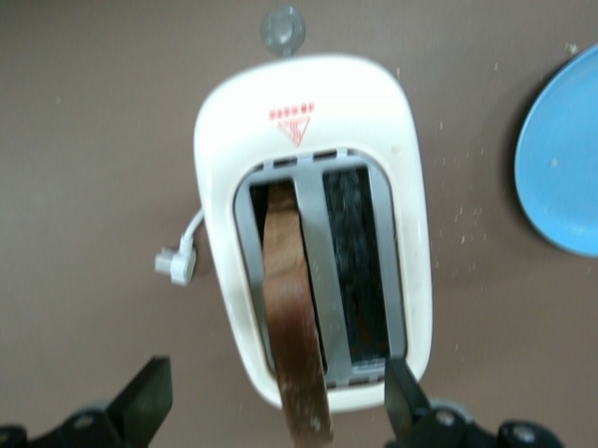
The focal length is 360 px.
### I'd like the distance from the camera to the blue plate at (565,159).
about 339mm

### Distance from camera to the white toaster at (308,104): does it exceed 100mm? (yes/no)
yes

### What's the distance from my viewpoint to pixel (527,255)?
about 373mm

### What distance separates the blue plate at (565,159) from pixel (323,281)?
about 283mm

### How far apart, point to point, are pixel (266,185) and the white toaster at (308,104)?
about 61mm

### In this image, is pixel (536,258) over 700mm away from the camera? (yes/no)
no

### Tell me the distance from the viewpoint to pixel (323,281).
about 217mm

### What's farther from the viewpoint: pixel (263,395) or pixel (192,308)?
pixel (192,308)

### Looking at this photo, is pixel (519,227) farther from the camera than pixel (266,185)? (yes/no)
yes

